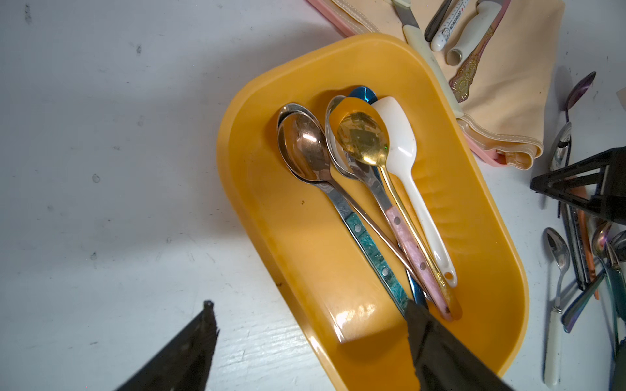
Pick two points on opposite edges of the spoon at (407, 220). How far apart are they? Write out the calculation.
Physical size ≈ 20.7 cm
Opposite edges: (343, 100), (459, 318)
Size in the image = √((459 − 343)² + (318 − 100)²) = 247 px
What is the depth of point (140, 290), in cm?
15.2
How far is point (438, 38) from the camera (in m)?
0.232
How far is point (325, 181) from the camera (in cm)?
18.0
